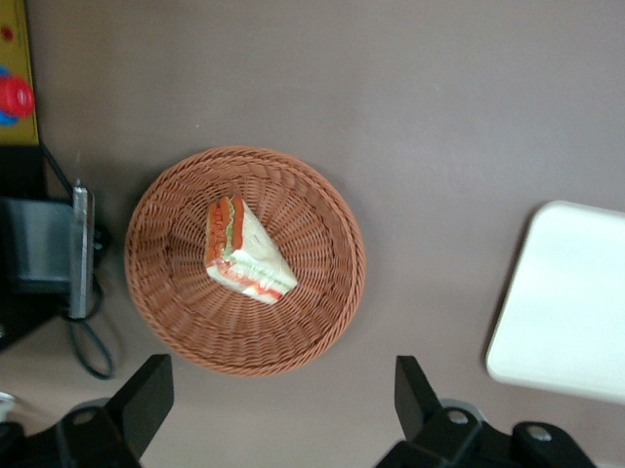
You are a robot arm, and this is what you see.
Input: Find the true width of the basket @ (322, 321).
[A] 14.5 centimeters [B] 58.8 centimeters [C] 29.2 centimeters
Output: C
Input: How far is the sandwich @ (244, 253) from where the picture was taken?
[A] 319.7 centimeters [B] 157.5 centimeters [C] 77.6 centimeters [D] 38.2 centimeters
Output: D
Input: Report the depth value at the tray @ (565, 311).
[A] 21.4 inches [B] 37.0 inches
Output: A
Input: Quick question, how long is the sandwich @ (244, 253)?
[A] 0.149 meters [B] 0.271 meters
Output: A
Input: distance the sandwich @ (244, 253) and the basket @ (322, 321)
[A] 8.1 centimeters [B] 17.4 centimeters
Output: B
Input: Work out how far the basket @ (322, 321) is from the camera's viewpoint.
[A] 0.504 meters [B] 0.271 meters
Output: A
